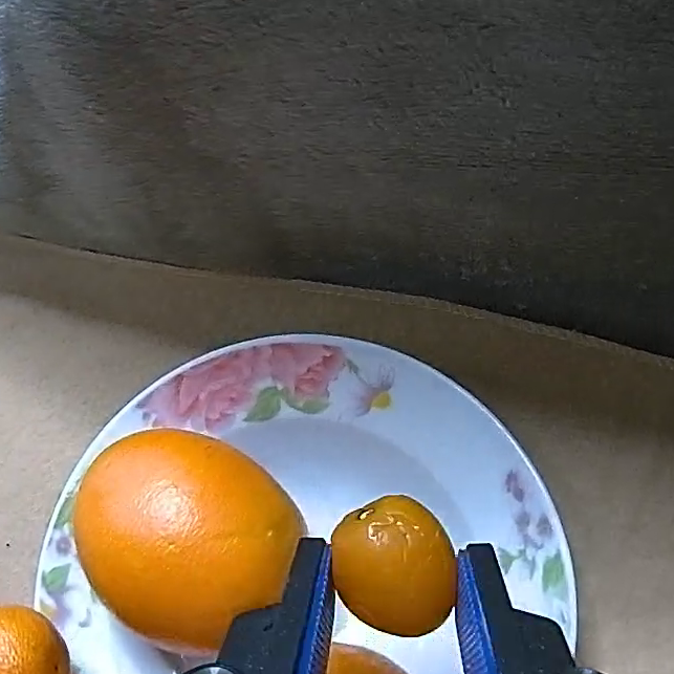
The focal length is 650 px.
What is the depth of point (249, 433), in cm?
21.8
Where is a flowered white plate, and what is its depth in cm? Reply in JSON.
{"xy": [468, 418], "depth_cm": 18.8}
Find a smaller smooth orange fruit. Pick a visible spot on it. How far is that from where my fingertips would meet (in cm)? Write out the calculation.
Where the fingertips would meet: at (394, 576), depth ≈ 12.9 cm
Smaller smooth orange fruit: at (394, 575), depth ≈ 11.3 cm
Ahead = object depth - fingertip depth = 11.3 - 12.9 = -1.6 cm
Right of the fingertips ≈ 0.0 cm
Down from the fingertips ≈ -0.5 cm
Total distance = sqrt(ahead^2 + right^2 + down^2) = sqrt((-1.6)^2 + 0.0^2 + (-0.5)^2) = 1.7 cm
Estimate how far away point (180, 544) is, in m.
0.159
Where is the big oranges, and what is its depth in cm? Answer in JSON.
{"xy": [187, 539], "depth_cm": 16.0}
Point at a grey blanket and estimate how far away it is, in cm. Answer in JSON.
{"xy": [541, 51], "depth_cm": 10.8}
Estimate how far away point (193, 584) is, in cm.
15.8
